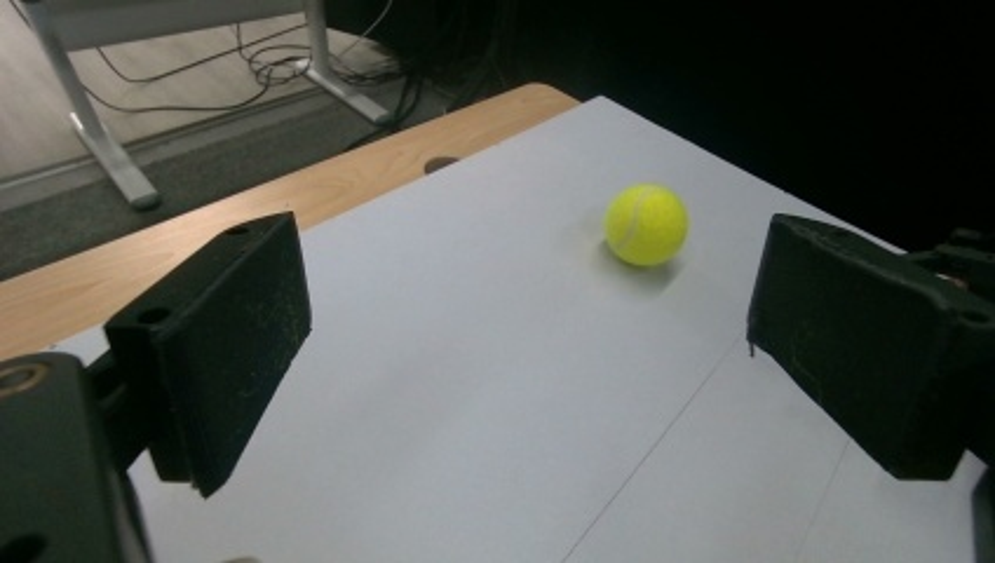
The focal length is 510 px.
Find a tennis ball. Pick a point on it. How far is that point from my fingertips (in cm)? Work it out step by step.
Where the fingertips would meet: pixel (519, 259), depth ≈ 10.8 cm
Tennis ball: pixel (648, 214), depth ≈ 39.0 cm
Ahead = object depth - fingertip depth = 39.0 - 10.8 = 28.2 cm
Right of the fingertips ≈ 11.2 cm
Down from the fingertips ≈ -4.7 cm
Distance = √(ahead² + right² + down²) = √(28.2² + 11.2² + (-4.7)²) = 30.7 cm
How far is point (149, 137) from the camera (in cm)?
157.7
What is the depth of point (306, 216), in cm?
45.3
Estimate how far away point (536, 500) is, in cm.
28.2
